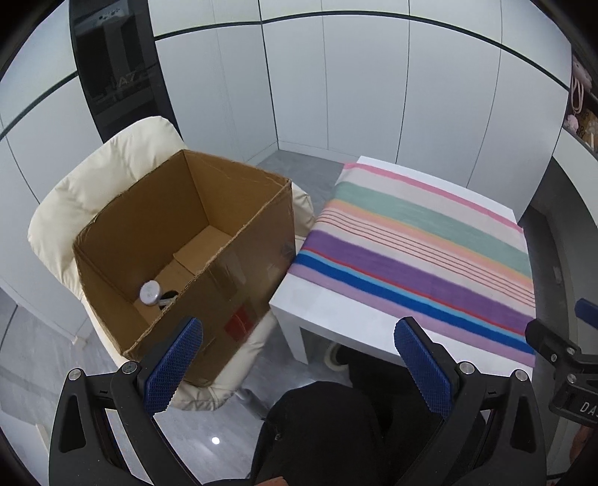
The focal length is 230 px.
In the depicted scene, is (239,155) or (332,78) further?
(239,155)

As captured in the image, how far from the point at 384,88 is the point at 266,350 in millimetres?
1368

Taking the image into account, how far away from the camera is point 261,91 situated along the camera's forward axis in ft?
4.064

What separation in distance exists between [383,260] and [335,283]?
0.106m

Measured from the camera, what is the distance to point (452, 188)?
54.2 cm

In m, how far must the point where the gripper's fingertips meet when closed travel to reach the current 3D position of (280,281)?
0.288

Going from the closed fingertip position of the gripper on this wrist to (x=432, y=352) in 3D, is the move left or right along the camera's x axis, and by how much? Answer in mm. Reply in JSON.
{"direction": "right", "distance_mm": 53}

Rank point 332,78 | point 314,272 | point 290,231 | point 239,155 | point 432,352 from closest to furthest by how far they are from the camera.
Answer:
point 432,352 < point 290,231 < point 314,272 < point 332,78 < point 239,155

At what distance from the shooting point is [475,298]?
0.334m

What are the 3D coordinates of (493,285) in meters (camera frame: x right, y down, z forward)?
(0.406, 0.069, 0.343)

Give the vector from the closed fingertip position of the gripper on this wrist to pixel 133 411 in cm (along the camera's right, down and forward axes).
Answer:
(-4.7, 1.1, -8.9)

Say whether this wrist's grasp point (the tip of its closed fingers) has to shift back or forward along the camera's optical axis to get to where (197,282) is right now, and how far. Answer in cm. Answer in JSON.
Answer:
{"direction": "forward", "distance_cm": 8.2}

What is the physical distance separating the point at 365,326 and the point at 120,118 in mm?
2250

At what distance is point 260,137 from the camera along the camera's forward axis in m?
1.449

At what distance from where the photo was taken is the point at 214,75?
2.965ft

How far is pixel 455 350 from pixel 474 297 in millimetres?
120

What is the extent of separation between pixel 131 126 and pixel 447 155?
1.430 meters

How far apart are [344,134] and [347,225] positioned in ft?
3.587

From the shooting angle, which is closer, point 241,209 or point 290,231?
point 290,231

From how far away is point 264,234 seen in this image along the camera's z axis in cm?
29.2

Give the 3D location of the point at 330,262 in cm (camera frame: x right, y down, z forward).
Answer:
(6.0, 1.9, 41.4)

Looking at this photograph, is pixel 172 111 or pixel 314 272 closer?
pixel 314 272

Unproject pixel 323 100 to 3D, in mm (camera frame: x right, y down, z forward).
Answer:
(160, -935, 1185)

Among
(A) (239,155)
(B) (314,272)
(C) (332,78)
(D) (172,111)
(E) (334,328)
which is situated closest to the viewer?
(E) (334,328)

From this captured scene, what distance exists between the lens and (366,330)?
332 millimetres

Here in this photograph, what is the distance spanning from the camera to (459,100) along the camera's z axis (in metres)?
0.738

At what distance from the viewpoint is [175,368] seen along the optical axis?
0.245 ft
